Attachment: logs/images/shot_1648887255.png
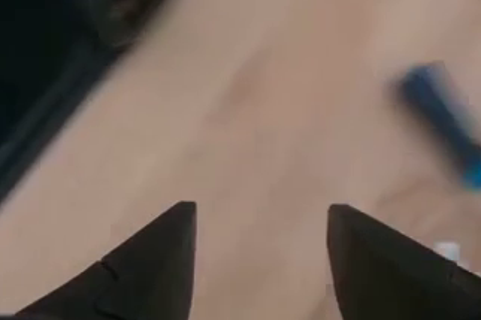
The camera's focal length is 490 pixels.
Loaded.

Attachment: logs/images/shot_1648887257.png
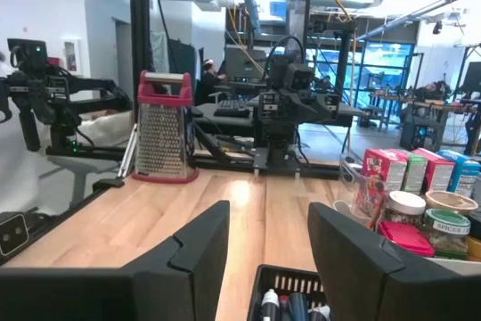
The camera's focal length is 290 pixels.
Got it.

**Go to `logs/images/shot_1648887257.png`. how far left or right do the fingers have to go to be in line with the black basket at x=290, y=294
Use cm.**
right by 3.3 cm

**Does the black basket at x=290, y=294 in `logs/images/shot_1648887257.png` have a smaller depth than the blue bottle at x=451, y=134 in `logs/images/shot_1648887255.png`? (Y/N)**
N

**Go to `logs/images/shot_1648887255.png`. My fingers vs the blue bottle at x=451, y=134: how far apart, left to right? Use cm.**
right by 9.5 cm

